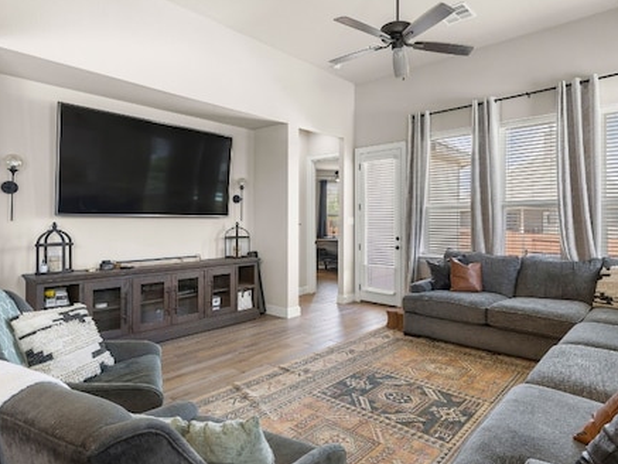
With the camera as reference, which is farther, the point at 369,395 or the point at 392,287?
the point at 392,287

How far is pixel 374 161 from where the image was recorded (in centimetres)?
574

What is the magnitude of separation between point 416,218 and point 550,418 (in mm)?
3809

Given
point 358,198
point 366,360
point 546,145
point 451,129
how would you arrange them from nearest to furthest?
1. point 366,360
2. point 546,145
3. point 451,129
4. point 358,198

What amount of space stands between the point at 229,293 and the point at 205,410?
2.27 meters

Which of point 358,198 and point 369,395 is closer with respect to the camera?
point 369,395

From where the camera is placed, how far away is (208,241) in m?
5.17

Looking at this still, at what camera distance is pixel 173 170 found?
15.2 feet

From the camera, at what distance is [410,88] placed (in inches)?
209

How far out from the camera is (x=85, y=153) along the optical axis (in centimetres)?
404

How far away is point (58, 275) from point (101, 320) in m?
0.58

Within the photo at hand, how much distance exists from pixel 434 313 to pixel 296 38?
11.4 ft

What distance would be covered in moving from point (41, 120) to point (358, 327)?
12.3ft

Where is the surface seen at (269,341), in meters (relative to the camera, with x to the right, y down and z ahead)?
(-0.38, 1.13, 4.13)

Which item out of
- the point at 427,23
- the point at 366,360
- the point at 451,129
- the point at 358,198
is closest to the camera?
the point at 427,23

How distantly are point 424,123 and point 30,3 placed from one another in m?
4.07

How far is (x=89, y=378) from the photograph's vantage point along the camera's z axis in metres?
2.14

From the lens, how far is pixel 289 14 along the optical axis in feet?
13.2

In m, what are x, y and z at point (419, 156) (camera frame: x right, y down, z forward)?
(1.50, -1.02, 5.06)

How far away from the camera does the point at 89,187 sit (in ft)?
13.4

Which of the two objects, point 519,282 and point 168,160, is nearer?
point 519,282

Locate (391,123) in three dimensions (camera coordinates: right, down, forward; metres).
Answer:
(1.22, -1.58, 5.55)

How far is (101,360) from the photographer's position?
225cm
